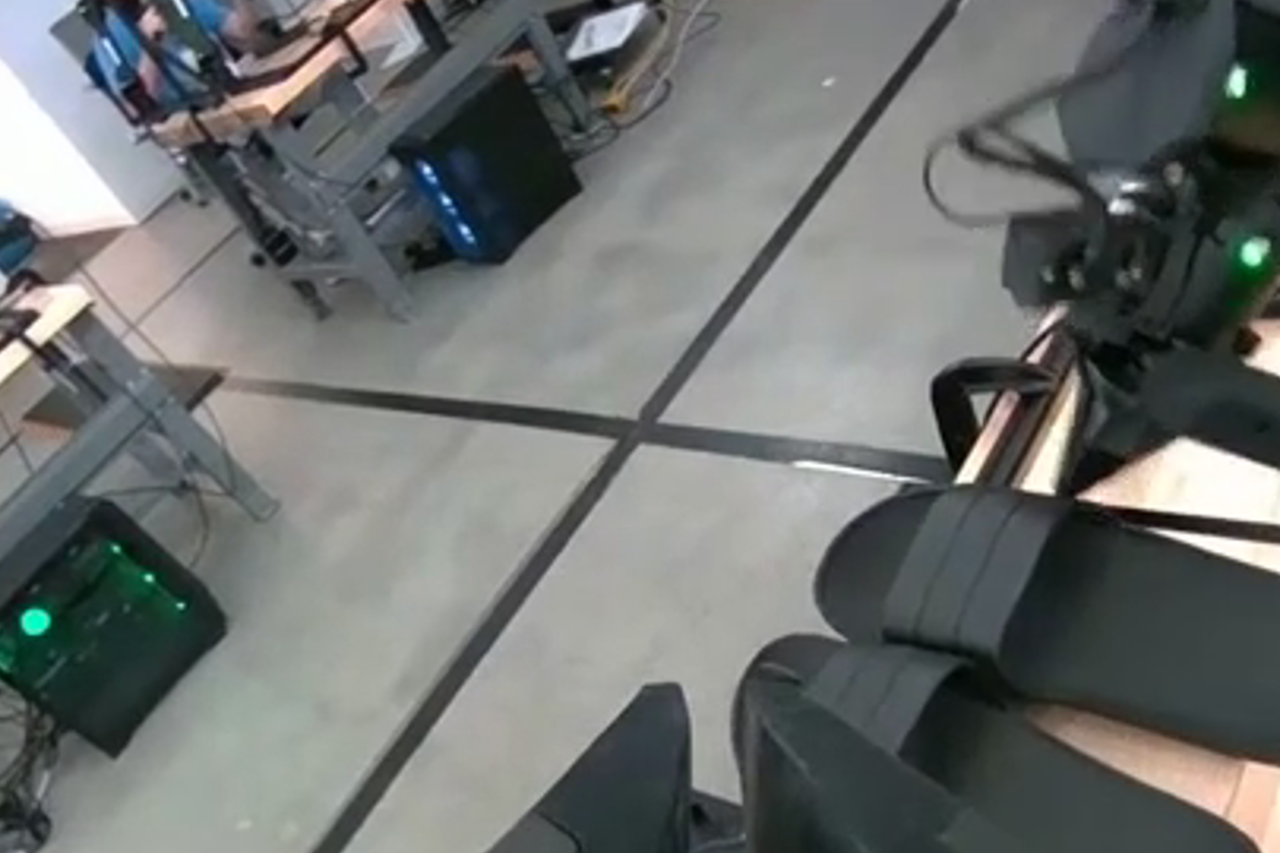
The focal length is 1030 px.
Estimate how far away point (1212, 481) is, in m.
0.721
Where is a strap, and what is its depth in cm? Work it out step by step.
Pixel: (987, 526)
Edge pixels: (918, 538), (1021, 592)
Size in the image = sqrt((1021 - 918)^2 + (592 - 538)^2) = 116 px
True size ≈ 5.7 cm
Depth = focal length * true size / size in the image = 1030 * 5.7 / 116 = 50.6 cm
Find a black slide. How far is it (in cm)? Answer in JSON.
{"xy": [1120, 623], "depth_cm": 47.8}
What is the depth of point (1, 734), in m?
2.754
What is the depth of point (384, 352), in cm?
357.0
